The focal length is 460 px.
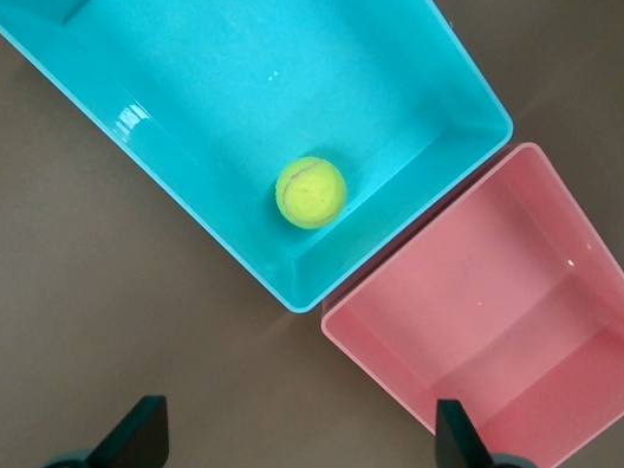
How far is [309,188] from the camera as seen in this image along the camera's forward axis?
0.404 metres

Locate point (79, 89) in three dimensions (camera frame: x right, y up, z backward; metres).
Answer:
(-0.169, 0.106, -0.344)

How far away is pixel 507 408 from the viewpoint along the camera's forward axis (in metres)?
0.564

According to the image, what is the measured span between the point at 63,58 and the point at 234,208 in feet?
0.608

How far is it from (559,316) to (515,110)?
0.259 meters

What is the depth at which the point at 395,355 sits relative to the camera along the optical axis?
20.89 inches

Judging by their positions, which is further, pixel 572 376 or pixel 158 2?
pixel 572 376

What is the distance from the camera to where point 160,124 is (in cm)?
43.5

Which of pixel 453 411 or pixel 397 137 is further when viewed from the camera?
pixel 397 137

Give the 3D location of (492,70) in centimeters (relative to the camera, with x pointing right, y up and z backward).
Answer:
(17.8, 16.2, -44.5)

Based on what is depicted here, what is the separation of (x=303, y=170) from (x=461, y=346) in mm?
298

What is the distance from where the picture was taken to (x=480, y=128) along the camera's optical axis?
40.3cm

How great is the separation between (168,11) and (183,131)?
103 millimetres

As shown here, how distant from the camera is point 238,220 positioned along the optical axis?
1.440 feet

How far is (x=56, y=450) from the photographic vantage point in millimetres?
524

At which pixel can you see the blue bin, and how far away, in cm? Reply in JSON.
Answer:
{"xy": [109, 111], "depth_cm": 35.9}

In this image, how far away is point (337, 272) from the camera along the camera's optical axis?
399 millimetres

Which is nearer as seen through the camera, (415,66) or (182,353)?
(415,66)
